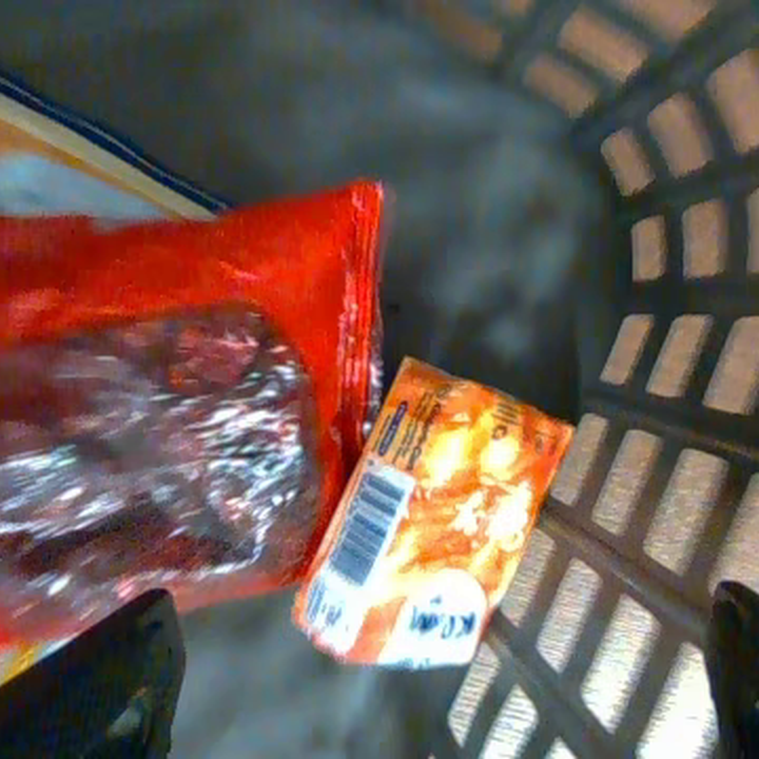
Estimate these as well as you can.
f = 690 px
How deep is the red snack bag at (74, 393) relative to the fingertips, in the gripper's pointing direction in inches?
The approach-axis offset between the TCP and the red snack bag at (74, 393) is 2.1 inches.
I'm aiming for the red snack bag at (74, 393): left or right from here?
For alignment with the red snack bag at (74, 393), the direction of travel is left.
how far till the fingertips are even with the orange box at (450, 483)
Answer in inches.
The approach-axis offset between the TCP and the orange box is 2.6 inches.
In the gripper frame, where vertically is the red snack bag at (74, 393) compared with the gripper's line of pointing in inches?
From the hand camera's perspective, the red snack bag at (74, 393) is offset from the gripper centerline by 0.3 inches up.
